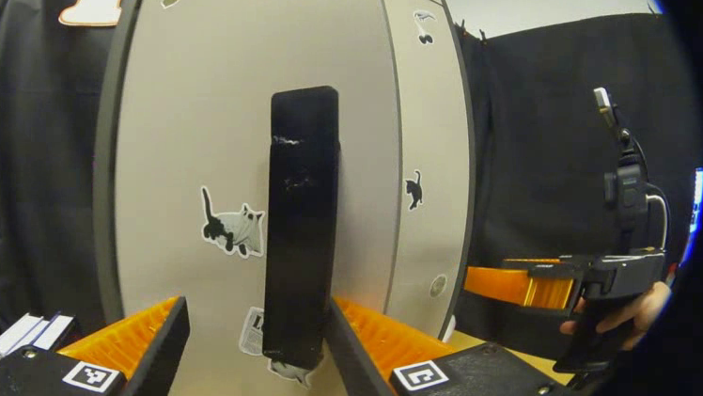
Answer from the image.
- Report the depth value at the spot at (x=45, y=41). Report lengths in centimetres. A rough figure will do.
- Depth: 28 cm.
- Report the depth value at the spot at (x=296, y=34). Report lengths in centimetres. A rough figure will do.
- Depth: 15 cm.
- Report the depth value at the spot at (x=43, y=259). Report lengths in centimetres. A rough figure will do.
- Depth: 36 cm.
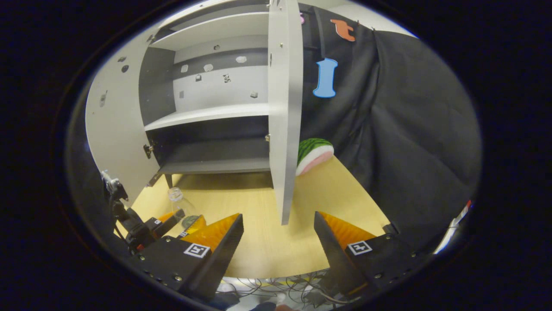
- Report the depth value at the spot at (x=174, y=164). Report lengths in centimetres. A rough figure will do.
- Depth: 46 cm.
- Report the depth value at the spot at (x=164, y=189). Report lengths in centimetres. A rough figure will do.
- Depth: 50 cm.
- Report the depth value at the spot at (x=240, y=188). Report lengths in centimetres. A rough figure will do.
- Depth: 53 cm.
